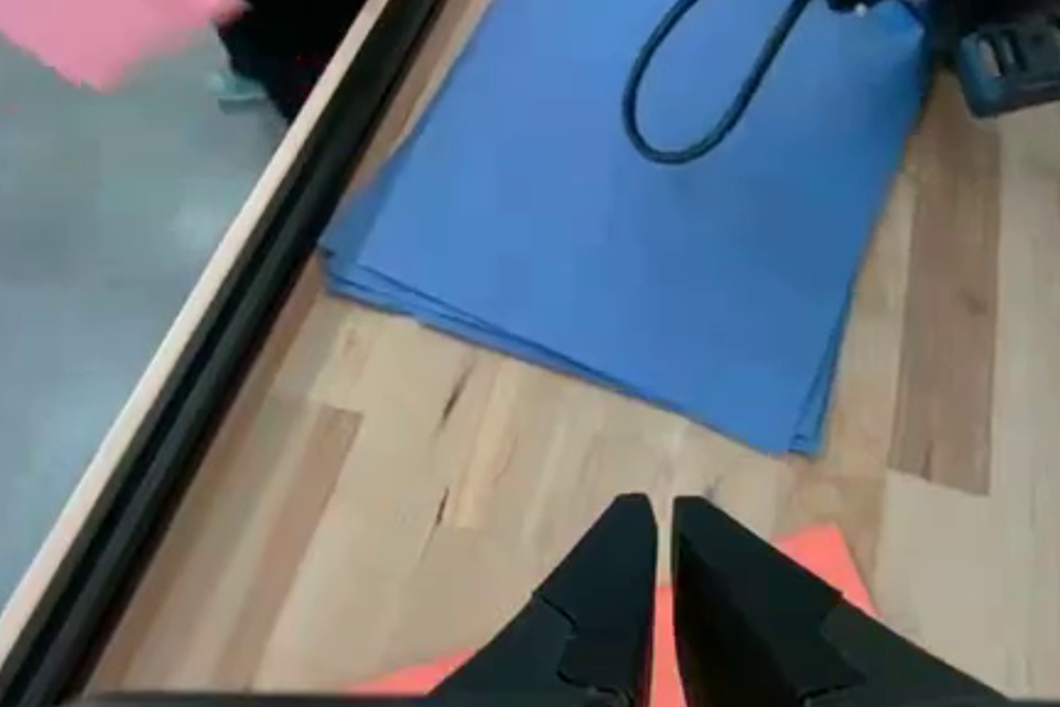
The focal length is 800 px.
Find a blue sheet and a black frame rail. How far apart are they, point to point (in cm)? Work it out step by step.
Blue sheet: at (656, 278), depth ≈ 37.5 cm
Black frame rail: at (50, 661), depth ≈ 27.4 cm
Gap in the image plane ≈ 26.5 cm
Depth gap = 37.5 - 27.4 = 10.1 cm
Straight-line distance = √(gap in the image plane² + depth gap²) = √(26.5² + 10.1²) = 28.4 cm
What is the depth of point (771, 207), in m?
0.399
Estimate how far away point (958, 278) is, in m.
0.386
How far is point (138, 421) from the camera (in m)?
0.319
